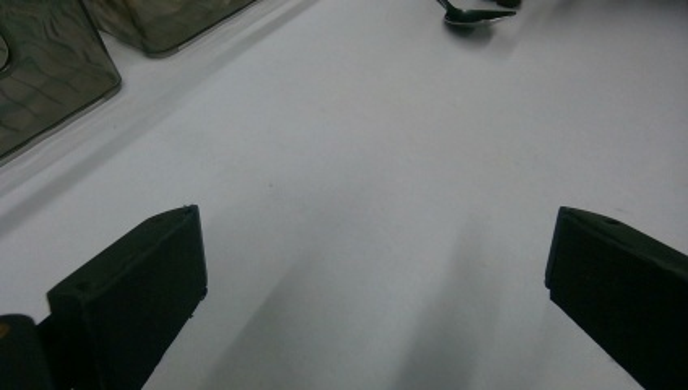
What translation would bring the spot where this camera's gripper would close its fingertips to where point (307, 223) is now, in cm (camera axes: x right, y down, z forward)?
(-2.4, 0.4, 2.6)

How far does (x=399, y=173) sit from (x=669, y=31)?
250 millimetres

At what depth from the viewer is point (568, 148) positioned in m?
0.175

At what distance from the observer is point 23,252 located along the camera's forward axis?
12.4cm

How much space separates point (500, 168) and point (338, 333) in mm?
106

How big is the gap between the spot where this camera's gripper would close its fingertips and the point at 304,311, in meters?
0.040

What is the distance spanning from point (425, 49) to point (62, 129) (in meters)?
0.196

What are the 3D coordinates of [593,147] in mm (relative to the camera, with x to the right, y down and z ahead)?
(126, -24, 177)

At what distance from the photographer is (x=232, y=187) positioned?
0.480ft

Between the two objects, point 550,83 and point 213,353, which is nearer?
point 213,353

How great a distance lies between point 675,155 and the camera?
0.584 feet

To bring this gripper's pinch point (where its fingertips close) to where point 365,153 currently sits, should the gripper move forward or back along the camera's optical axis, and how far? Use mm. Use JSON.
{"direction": "forward", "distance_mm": 49}

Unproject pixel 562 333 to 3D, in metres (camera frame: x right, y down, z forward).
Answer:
(0.076, 0.048, 0.122)

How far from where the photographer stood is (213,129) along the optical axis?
16.5cm

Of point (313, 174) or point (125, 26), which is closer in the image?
point (313, 174)

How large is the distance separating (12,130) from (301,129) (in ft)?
0.385

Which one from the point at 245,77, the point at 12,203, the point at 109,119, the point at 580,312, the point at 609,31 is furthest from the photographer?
the point at 609,31

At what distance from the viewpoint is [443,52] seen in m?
0.215

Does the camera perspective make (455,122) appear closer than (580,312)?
No

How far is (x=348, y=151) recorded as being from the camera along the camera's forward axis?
162mm

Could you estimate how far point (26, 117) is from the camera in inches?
5.67

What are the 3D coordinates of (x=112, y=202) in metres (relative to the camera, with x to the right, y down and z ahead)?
(-0.091, 0.003, 0.138)

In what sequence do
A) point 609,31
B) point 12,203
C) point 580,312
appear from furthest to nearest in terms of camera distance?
1. point 609,31
2. point 12,203
3. point 580,312

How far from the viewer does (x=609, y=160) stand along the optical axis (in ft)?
0.566

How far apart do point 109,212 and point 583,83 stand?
0.255m

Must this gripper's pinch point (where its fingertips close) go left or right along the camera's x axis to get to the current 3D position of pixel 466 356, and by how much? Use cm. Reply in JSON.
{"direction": "right", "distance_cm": 3.1}

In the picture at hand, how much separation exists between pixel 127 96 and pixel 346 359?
0.526ft
